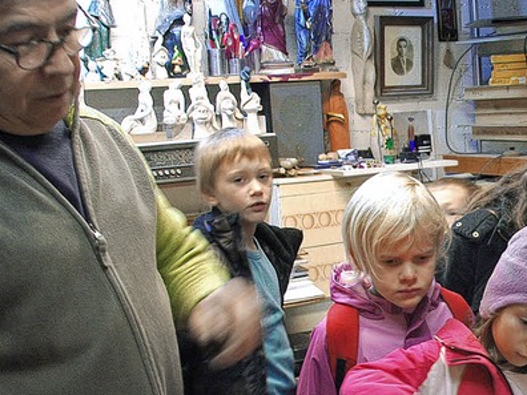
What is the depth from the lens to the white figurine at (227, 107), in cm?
439.1
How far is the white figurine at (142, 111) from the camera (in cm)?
419.1
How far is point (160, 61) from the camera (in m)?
4.30
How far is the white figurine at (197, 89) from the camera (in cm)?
428.9
